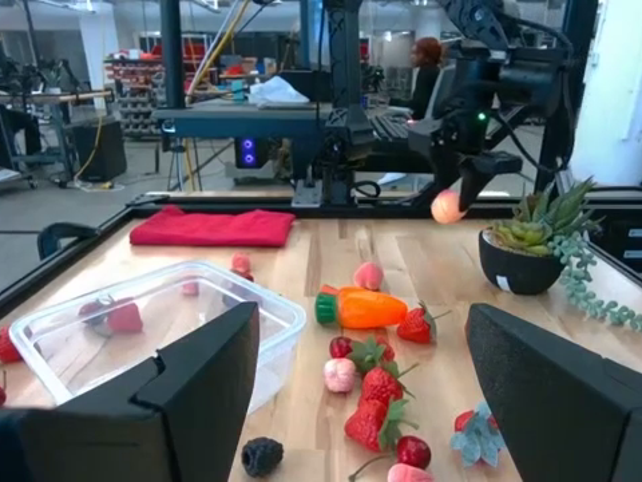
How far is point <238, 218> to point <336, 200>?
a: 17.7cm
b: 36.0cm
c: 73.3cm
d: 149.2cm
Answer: a
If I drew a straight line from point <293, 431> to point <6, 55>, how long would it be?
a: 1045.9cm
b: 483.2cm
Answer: b
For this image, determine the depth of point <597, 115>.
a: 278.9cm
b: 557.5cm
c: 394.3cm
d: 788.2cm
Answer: a
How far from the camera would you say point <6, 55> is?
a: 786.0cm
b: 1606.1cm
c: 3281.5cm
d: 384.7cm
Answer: d
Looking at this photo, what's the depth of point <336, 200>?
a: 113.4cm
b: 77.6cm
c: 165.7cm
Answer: b
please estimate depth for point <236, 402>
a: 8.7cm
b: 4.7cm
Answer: a
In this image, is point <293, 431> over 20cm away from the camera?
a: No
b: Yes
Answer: b
